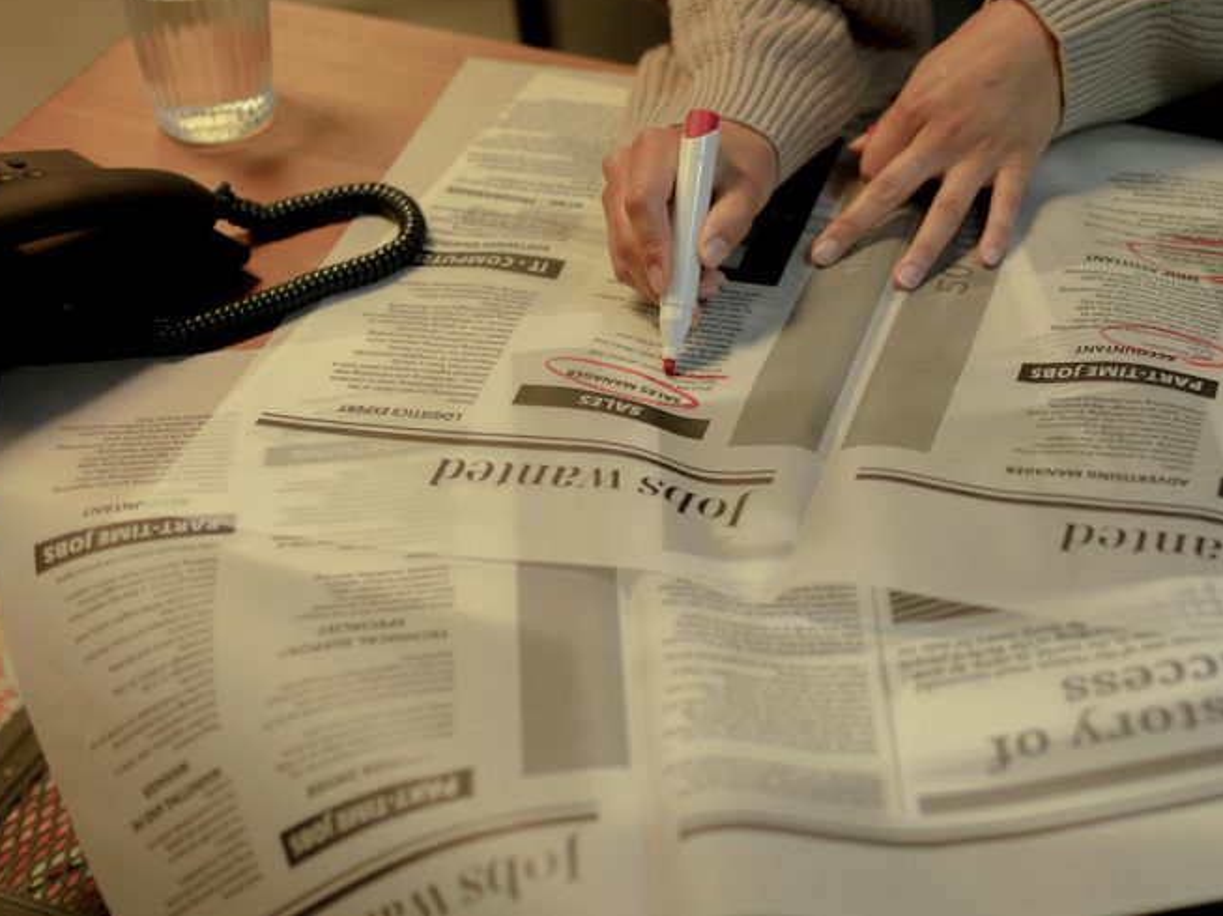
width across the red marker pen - 1.3 centimetres
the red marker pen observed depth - 106.4 centimetres
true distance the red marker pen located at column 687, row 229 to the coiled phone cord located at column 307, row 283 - 16.1 centimetres
